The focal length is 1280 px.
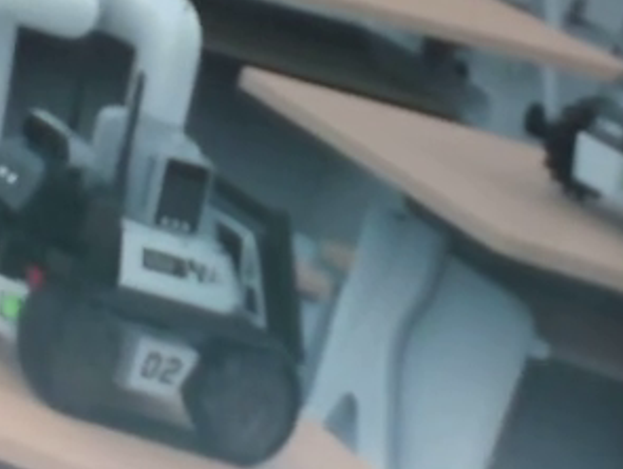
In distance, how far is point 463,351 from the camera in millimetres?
145

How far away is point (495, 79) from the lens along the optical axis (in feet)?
0.454

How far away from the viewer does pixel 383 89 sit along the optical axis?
14.5 centimetres

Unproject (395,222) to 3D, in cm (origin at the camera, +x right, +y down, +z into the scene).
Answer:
(1.0, -0.1, 14.7)

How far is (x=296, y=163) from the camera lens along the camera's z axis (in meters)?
0.151

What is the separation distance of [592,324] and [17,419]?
81 mm

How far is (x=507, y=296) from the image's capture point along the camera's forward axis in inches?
5.57

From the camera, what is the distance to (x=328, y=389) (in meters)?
0.154

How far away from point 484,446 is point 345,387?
18mm

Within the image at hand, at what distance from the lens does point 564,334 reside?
0.456 feet

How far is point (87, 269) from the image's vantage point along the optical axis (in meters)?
0.166

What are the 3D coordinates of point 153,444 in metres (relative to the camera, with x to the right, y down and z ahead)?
(-0.021, 0.027, 0.166)

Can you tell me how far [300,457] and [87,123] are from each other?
0.050m

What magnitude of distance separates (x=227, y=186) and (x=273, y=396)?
0.027 meters

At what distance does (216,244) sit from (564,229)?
44 mm

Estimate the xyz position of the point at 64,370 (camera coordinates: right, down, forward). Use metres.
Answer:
(-0.033, 0.018, 0.170)

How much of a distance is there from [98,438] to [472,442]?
0.171 feet

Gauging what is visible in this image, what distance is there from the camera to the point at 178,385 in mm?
163
